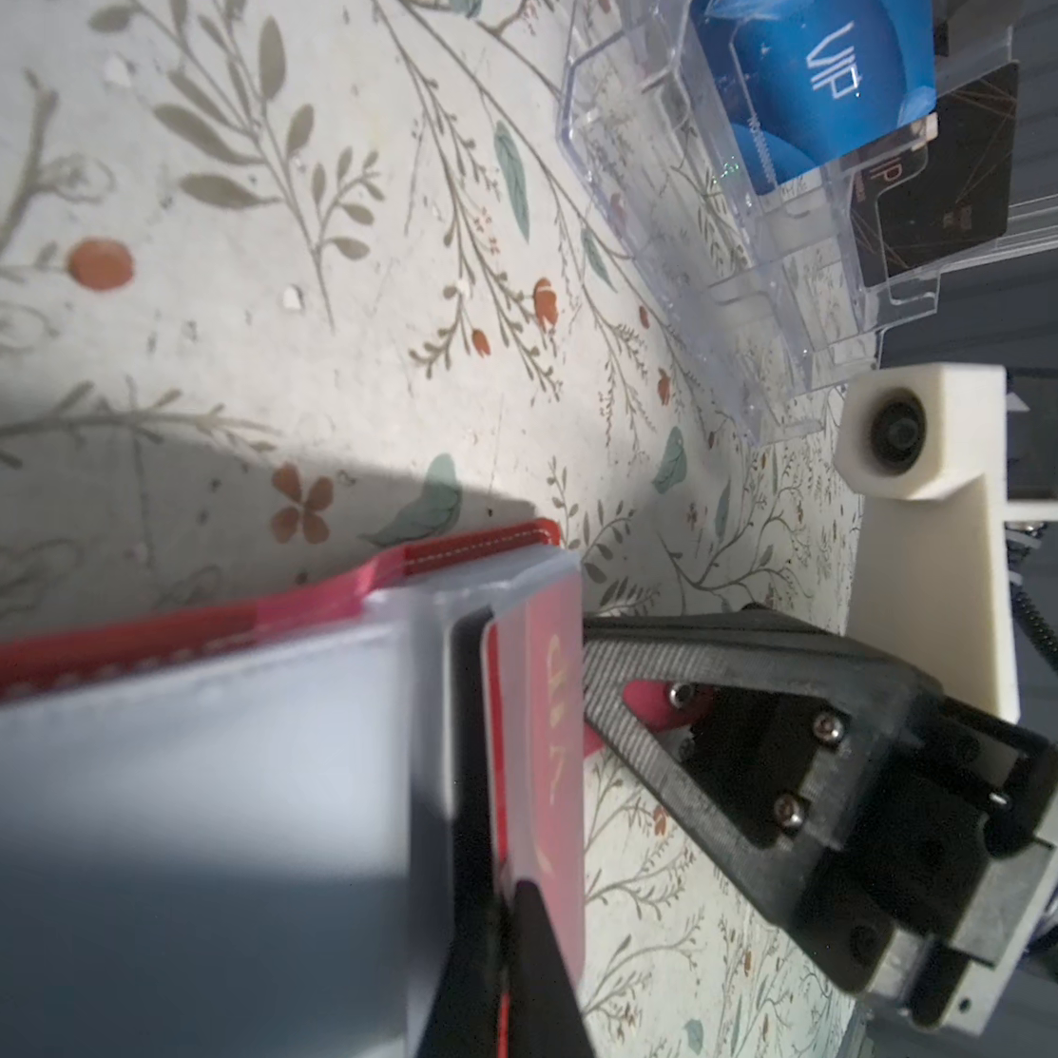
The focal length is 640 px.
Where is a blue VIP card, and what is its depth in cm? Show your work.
Pixel: (819, 50)
Opposite edges: (717, 88), (933, 76)
Span in the image = √((933 - 717)² + (88 - 76)²) = 216 px
Physical span ≈ 6.2 cm
Depth = focal length · physical span / span in the image = 640 · 6.2 / 216 = 18.4 cm
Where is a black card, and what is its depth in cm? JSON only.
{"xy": [928, 217], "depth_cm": 25.4}
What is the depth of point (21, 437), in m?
0.071
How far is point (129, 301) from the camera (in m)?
0.080
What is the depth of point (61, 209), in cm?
7.4
